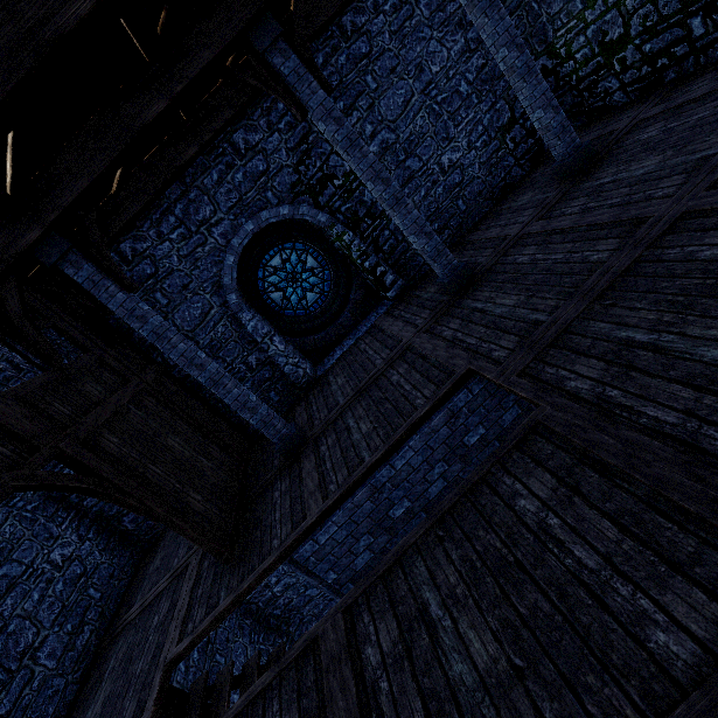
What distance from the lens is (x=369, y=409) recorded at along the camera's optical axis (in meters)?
6.53

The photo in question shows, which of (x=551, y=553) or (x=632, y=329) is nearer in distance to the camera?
(x=551, y=553)

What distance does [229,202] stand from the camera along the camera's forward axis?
869 cm

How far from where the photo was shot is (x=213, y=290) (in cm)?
906

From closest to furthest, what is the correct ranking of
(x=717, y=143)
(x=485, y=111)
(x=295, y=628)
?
(x=717, y=143) < (x=485, y=111) < (x=295, y=628)

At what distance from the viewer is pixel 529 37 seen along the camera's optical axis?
8.76 m

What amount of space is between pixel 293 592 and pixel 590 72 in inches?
621

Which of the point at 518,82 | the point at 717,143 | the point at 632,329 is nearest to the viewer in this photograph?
the point at 632,329

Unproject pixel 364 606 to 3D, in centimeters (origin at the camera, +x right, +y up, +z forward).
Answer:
(6, -236, 355)

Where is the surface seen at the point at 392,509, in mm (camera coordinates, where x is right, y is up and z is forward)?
(488, -2160, 5346)

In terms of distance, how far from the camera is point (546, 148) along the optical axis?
9.87m

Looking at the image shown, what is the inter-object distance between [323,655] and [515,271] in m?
5.88

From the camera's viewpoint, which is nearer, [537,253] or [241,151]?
[537,253]

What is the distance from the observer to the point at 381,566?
3.71 meters

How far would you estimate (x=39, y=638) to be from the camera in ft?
22.9

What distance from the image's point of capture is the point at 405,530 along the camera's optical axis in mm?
5476

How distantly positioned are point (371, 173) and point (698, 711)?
699 centimetres

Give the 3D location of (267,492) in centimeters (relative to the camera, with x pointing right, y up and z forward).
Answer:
(-173, -253, 712)

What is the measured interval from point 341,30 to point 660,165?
7182 mm

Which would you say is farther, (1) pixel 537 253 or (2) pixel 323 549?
(1) pixel 537 253

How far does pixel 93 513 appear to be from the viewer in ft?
31.7

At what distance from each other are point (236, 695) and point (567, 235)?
12.3 meters

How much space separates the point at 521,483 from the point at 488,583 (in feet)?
2.85
